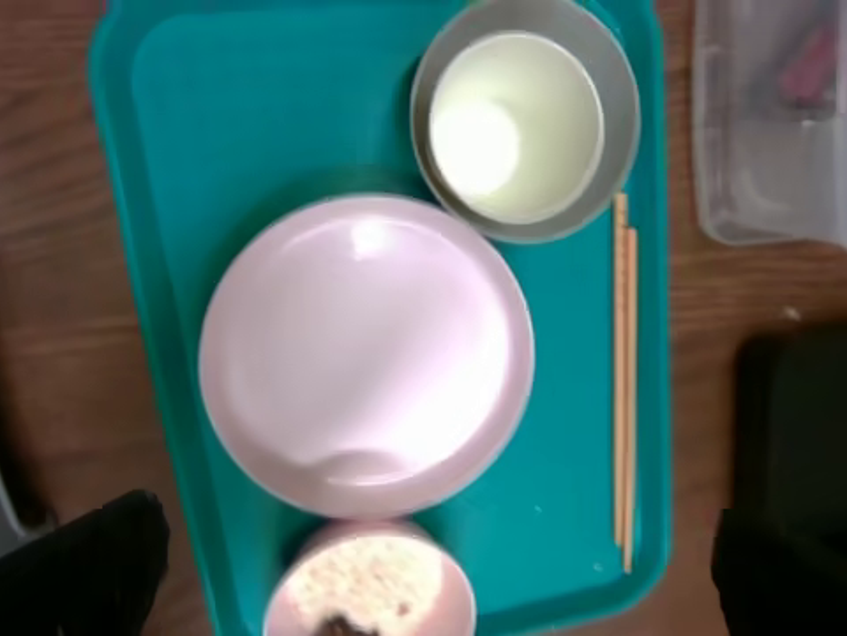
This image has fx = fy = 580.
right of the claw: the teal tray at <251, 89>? no
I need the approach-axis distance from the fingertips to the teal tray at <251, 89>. ~250 mm
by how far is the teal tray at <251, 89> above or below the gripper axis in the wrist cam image 49 mm up
